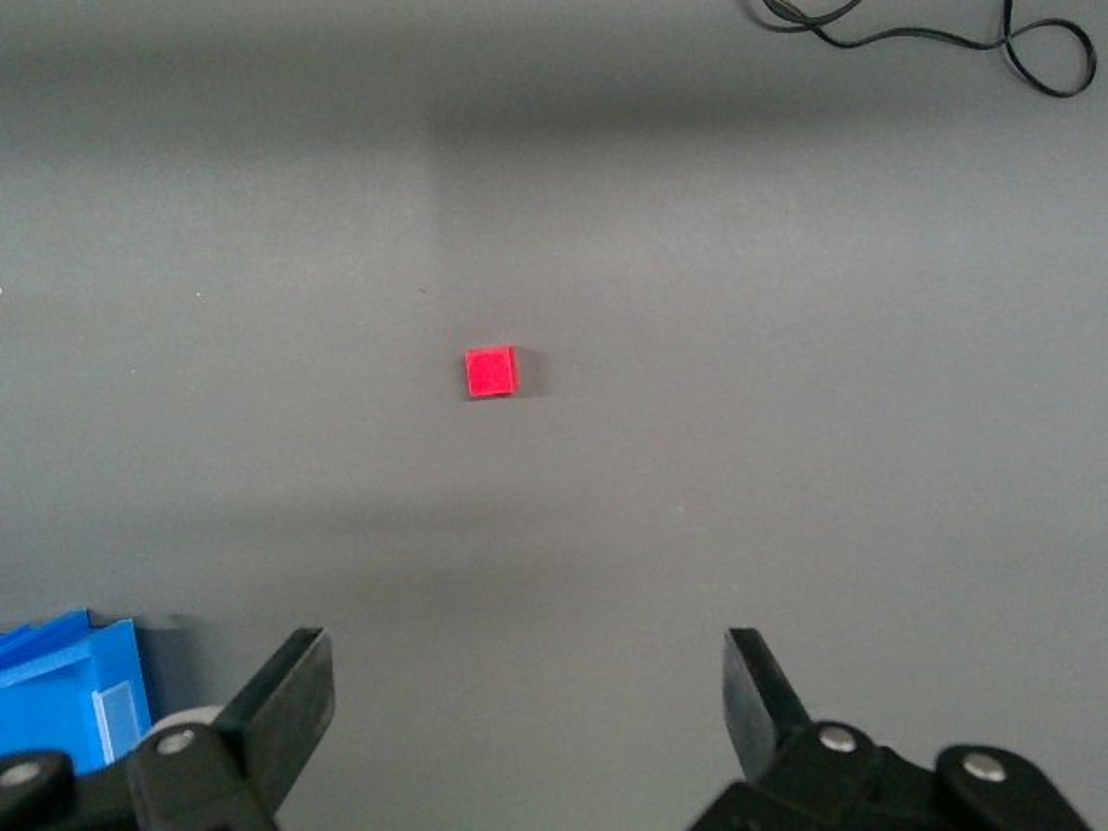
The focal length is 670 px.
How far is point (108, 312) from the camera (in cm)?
58.5
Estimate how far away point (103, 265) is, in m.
0.58
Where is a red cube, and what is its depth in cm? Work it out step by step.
Position in the image: (490, 364)
Endpoints: (489, 346), (493, 395)
Apparent size = √((493 - 489)² + (395 - 346)²) = 49 px
Physical size ≈ 3.9 cm
Depth = focal length · physical size / apparent size = 670 · 3.9 / 49 = 53.3 cm
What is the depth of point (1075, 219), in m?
0.53
